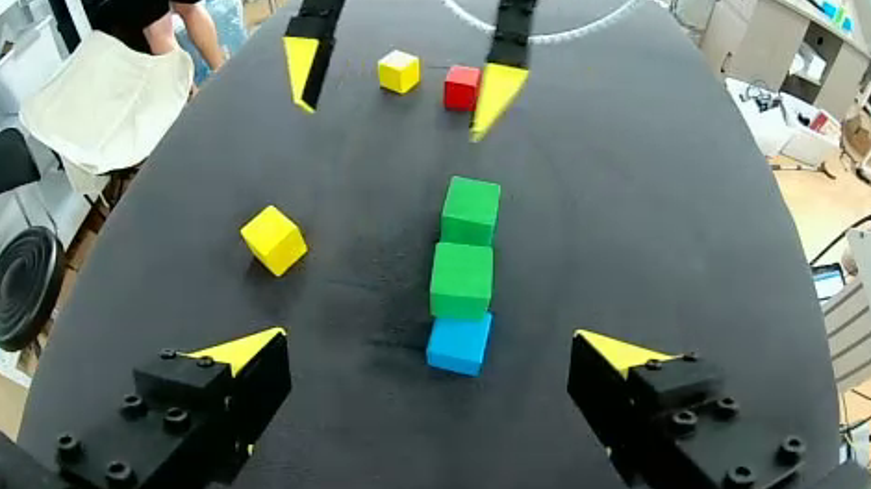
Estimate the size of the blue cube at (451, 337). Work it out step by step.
True size ≈ 2.9 cm
Edge pixels: (432, 333), (485, 346)
Apparent size = √((485 - 432)² + (346 - 333)²) = 55 px
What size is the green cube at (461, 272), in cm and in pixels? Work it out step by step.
True size ≈ 3.9 cm
Edge pixels: (461, 245), (461, 319)
Apparent size = 319 - 245 = 74 px
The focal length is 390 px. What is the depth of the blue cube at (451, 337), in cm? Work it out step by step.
Distance from the camera = focal length × true size / apparent size = 390 × 2.9 / 55 = 20.6 cm
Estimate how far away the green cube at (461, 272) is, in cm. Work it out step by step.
Distance from the camera = focal length × true size / apparent size = 390 × 3.9 / 74 = 20.6 cm
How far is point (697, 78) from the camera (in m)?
0.432
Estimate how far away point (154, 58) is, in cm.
106.0
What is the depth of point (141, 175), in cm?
32.3
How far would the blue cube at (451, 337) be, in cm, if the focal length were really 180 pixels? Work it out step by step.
Distance from the camera = focal length × true size / apparent size = 180 × 2.9 / 55 = 9.5 cm
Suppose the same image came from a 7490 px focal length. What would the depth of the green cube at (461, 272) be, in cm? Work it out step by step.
Distance from the camera = focal length × true size / apparent size = 7490 × 3.9 / 74 = 394.7 cm
